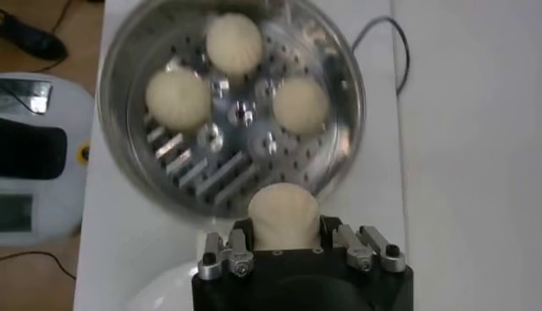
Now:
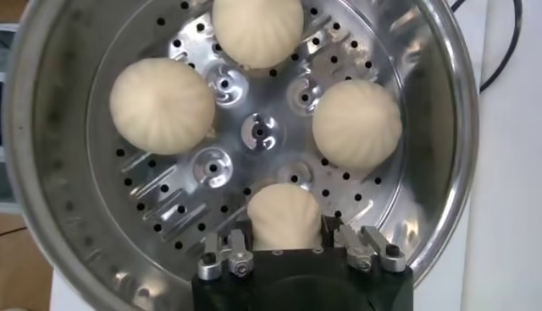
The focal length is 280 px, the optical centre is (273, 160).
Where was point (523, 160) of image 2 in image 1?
[433, 141]
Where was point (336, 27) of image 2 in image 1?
[284, 49]
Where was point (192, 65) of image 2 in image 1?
[194, 75]
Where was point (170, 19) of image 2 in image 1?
[179, 48]
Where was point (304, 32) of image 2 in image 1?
[264, 52]
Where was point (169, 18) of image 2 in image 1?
[178, 46]
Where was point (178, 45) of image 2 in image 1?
[184, 62]
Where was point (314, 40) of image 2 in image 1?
[271, 57]
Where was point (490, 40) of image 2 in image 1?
[398, 61]
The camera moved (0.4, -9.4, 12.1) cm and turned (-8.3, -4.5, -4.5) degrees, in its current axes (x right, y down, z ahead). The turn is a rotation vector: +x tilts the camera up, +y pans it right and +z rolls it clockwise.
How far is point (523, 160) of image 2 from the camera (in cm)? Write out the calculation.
Match in image 1: (433, 141)
Lens distortion: small
Without the rotation = (433, 141) rotated by (8.3, 4.5, 4.5) degrees = (470, 112)
Disparity in x = 470 - 523 = -53 px
Pixels from centre = 470 - 273 = 197 px
Depth = (focal length * move right - pixels from centre * move ahead) / disparity = (280 * 0.4 - 197 * 12.1) / (-53) = (112 - 2383.7) / (-53) = -2271.7 / (-53) = 42.9 cm
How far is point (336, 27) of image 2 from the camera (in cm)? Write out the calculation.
Match in image 1: (284, 49)
Lens distortion: small
Without the rotation = (284, 49) rotated by (8.3, 4.5, 4.5) degrees = (319, 0)
Disparity in y = 0 - 27 = -27 px
Pixels from centre = 0 - 160 = -160 px
Depth = (focal length * move down - pixels from centre * move ahead) / disparity = (280 * (-9.4) - (-160) * 12.1) / (-27) = (-2632 - (-1936)) / (-27) = -696 / (-27) = 25.8 cm
